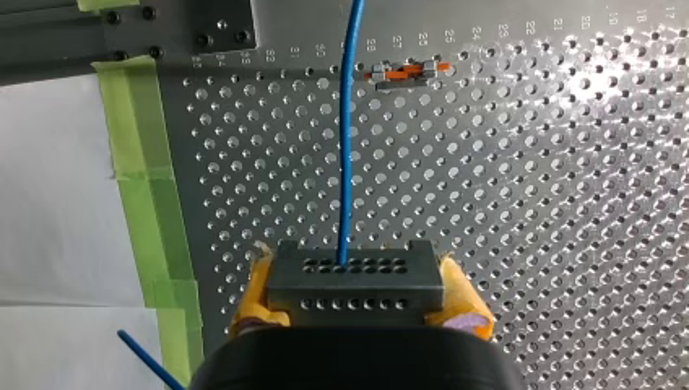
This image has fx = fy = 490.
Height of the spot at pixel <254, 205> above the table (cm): 0
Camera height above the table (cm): 40
